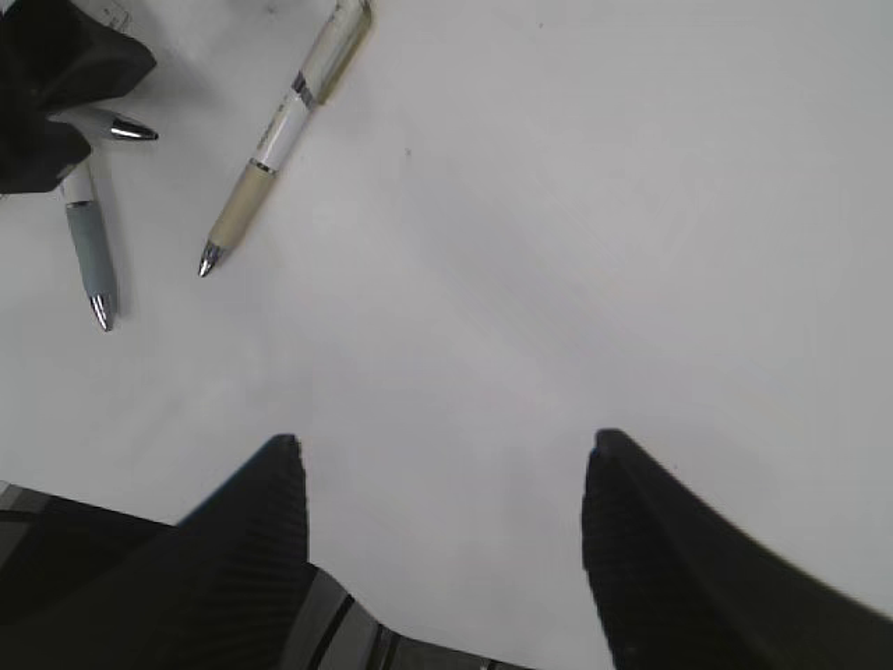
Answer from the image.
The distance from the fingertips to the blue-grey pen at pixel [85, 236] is twenty-four centimetres.
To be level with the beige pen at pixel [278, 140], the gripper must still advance nineteen centimetres.
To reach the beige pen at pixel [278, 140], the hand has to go left.
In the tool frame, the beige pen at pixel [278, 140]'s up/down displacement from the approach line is two centimetres up.
